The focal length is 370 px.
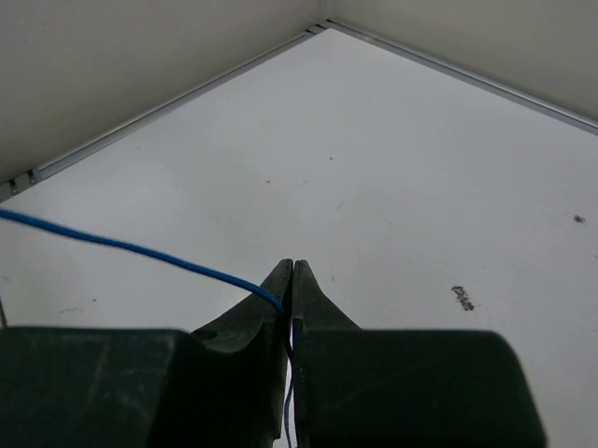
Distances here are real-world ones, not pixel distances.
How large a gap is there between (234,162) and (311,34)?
17.00 inches

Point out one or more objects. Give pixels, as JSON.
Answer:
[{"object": "thin blue cable", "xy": [141, 248]}]

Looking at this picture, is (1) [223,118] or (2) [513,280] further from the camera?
(1) [223,118]

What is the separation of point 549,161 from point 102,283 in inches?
22.30

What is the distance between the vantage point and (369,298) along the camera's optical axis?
373 millimetres

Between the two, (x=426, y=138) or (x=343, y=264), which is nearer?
(x=343, y=264)

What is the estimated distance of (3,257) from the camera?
474 mm

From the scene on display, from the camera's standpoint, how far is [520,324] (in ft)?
1.104

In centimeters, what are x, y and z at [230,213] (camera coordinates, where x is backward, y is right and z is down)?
(-47.1, -9.9, -1.0)

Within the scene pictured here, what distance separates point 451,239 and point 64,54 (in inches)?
24.93

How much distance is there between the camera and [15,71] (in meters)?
0.547

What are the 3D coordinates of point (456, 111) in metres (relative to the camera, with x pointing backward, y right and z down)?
(-0.538, 0.220, -0.162)

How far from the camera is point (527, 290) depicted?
35.5cm

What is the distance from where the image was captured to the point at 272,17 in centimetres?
74.9

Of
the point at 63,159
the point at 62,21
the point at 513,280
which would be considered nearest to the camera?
the point at 513,280

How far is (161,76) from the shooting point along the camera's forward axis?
0.678 meters

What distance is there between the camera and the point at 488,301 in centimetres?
35.4

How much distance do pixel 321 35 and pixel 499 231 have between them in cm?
55.4
